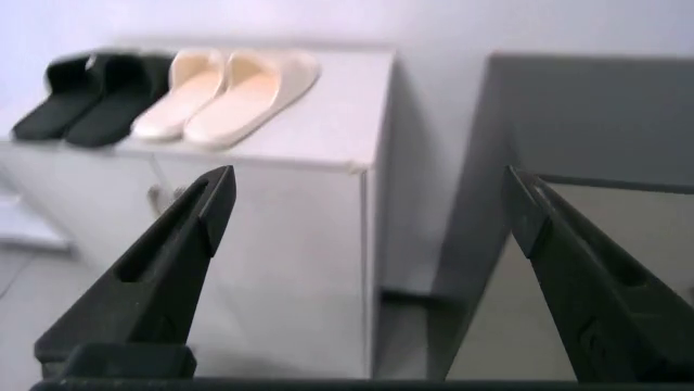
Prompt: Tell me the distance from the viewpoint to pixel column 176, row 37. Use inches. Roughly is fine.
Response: Estimated at 25 in.

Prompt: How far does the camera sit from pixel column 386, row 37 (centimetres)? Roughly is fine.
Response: Looks like 59 cm.

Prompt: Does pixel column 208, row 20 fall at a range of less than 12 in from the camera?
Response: no

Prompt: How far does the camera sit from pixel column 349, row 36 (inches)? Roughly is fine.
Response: Estimated at 23 in.

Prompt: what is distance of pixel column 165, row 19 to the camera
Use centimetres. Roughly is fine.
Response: It's roughly 61 cm from the lens.

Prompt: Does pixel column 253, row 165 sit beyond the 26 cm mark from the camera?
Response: yes

